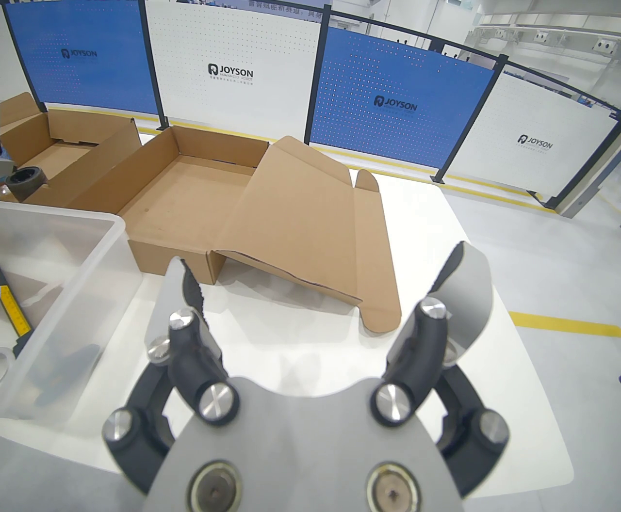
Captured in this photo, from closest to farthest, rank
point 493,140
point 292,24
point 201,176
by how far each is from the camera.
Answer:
point 201,176
point 292,24
point 493,140

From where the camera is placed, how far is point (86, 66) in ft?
6.376

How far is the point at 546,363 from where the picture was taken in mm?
1119

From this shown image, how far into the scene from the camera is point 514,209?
7.192 ft

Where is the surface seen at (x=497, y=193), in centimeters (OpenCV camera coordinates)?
(199.3, -57.0, 237.7)

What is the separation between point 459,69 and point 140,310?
2.546 m

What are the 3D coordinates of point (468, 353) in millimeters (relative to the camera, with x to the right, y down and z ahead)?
(213, 142, 301)

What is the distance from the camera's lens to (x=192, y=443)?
50 millimetres

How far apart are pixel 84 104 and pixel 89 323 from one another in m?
3.308

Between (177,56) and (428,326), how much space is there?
2.721m

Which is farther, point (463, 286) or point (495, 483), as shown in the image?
point (495, 483)

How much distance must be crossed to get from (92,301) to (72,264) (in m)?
0.128

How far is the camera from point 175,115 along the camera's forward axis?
88.28 inches

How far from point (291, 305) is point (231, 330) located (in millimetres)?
81

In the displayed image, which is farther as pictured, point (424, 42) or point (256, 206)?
point (424, 42)

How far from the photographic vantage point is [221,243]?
277 millimetres

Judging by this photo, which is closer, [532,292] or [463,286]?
[463,286]

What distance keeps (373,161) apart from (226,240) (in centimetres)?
240.5

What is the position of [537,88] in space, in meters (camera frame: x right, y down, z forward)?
(1.887, -1.320, 1.732)

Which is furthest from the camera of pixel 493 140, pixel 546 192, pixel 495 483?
pixel 546 192

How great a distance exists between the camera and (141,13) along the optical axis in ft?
5.453

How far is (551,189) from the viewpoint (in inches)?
91.62

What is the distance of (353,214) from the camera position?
0.448m
